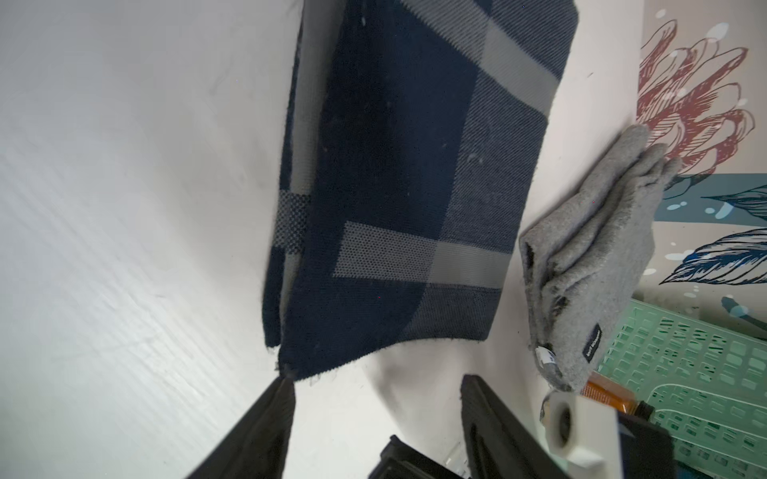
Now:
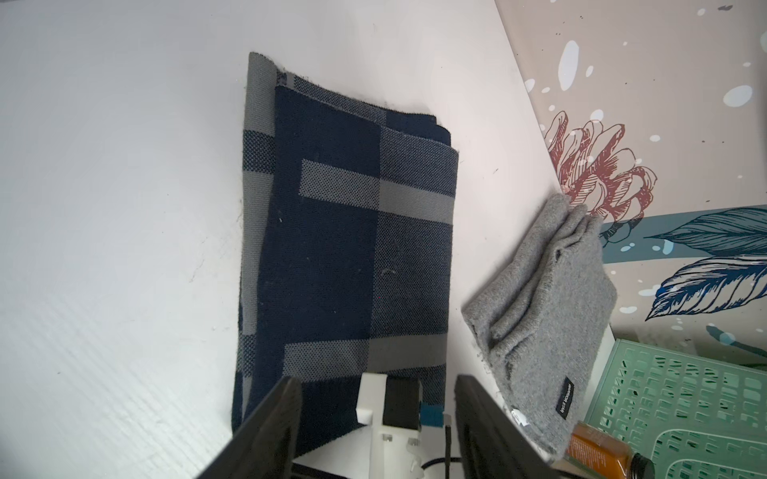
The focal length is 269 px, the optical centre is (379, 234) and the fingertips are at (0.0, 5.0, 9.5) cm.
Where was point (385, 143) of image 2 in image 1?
out of view
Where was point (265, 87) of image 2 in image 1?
out of view
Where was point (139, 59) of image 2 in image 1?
out of view
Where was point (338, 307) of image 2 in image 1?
[412, 188]
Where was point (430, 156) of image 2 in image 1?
[551, 10]
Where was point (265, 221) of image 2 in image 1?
[342, 14]
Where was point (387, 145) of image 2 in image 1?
out of view
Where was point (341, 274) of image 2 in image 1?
[426, 140]
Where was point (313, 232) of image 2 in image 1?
[403, 62]
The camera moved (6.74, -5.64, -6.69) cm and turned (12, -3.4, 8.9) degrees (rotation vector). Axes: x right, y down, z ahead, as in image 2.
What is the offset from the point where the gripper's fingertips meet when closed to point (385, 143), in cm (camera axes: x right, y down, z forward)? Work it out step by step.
In image 1: out of view, so can't triangulate
Depth ≈ 28.1 cm
Right of the camera ≈ 0.7 cm
Down from the camera ≈ -8.9 cm
Offset = (right, down, depth) - fingertips = (0.7, -8.9, 28.1) - (0.0, 5.0, 9.5) = (0.7, -13.9, 18.6) cm
Between the fingers? no
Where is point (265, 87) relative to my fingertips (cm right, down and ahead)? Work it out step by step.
In image 1: out of view, so can't triangulate
Depth ≈ 23.2 cm
Right of the camera ≈ -9.8 cm
Down from the camera ≈ -11.9 cm
Offset = (right, down, depth) - fingertips = (-9.8, -11.9, 23.2) - (0.0, 5.0, 9.5) = (-9.8, -16.9, 13.7) cm
Between the fingers? no
